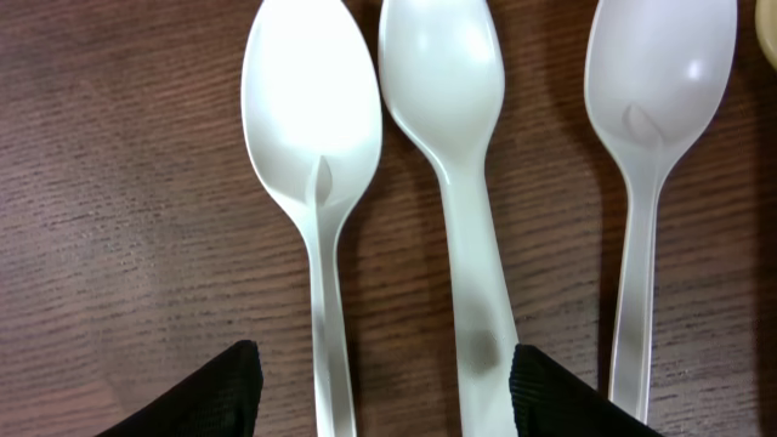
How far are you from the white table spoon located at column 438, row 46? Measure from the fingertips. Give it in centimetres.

~8.1 cm

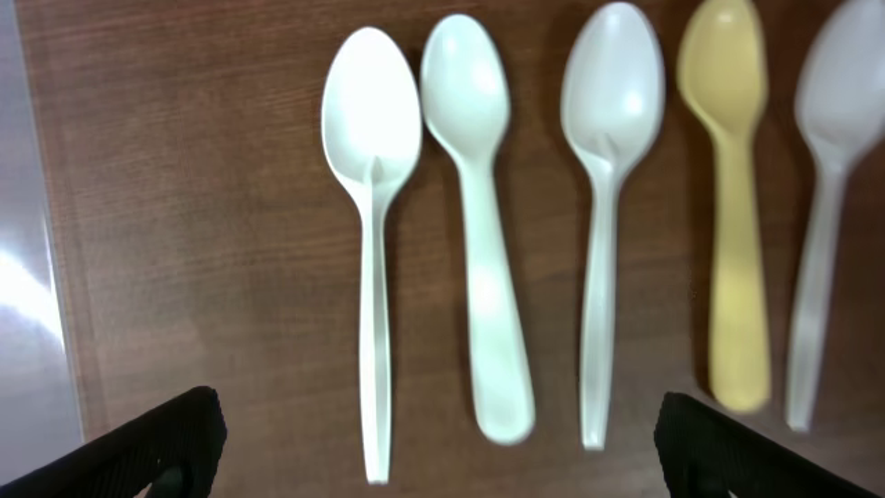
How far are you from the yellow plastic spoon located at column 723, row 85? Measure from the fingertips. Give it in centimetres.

~16.8 cm

